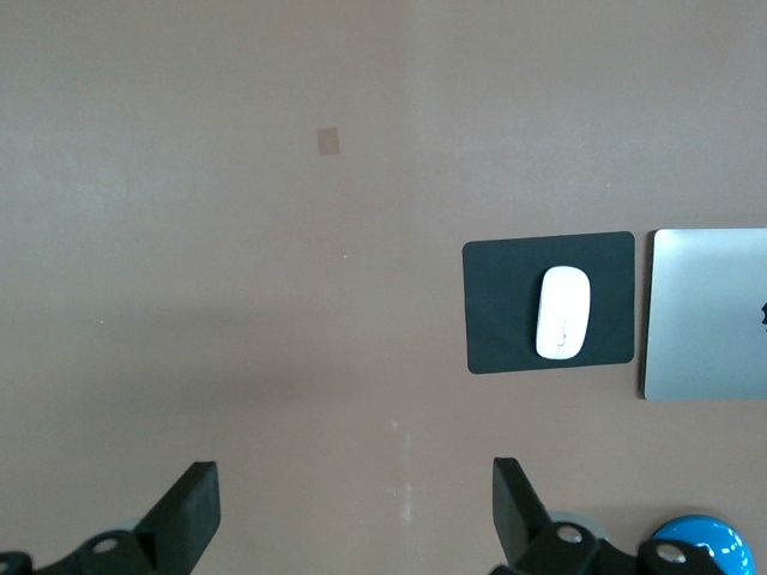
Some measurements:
Dragging the laptop to the left in the image: away from the centre or toward the centre?

Toward the centre.

Sliding the mouse straight sideways in the image until it meets the laptop, which direction would it travel: left or right?

Right.

If I flick the mouse sideways toward whichever left-or-right border of the image is farthest, does it go left or right?

Left.

